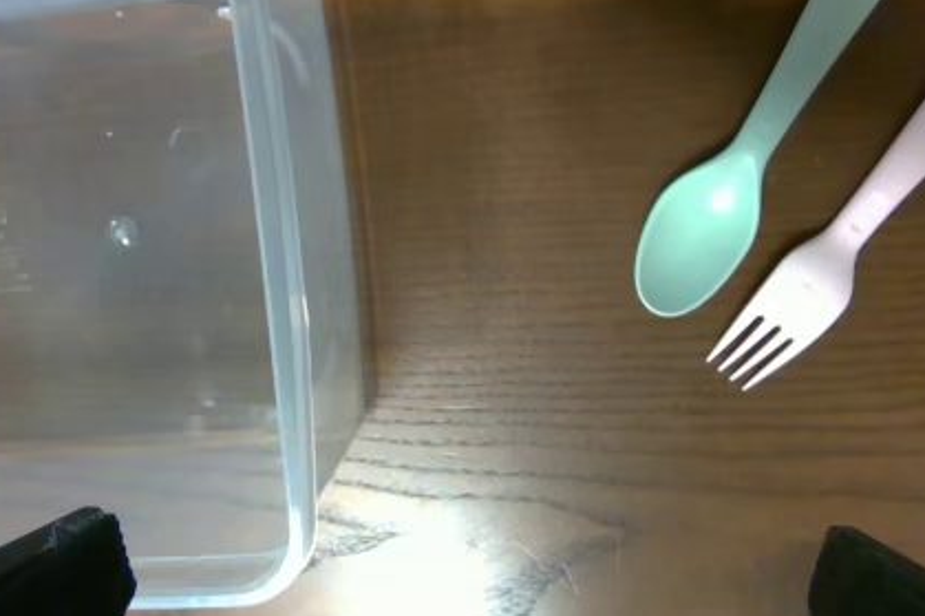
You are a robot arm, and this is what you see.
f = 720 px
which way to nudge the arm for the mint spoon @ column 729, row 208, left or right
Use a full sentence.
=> Relative to the gripper, the mint spoon @ column 729, row 208 is on the right.
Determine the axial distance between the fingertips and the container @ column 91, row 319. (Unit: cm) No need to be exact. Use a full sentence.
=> Along the tool axis, the container @ column 91, row 319 sits beyond the tool tip by 17 cm.
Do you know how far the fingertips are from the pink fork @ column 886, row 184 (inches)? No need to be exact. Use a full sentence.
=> The pink fork @ column 886, row 184 is located 8 in from the end effector's fingertips.
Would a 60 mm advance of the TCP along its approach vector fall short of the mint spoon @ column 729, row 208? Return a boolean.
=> True
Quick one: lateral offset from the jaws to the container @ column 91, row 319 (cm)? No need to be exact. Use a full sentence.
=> I need to move sideways to line up with the container @ column 91, row 319, and the move is 14 cm to the left.
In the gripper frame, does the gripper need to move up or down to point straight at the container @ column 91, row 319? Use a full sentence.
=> For pointing at the container @ column 91, row 319, the required vertical shift in gripper coordinates is down.
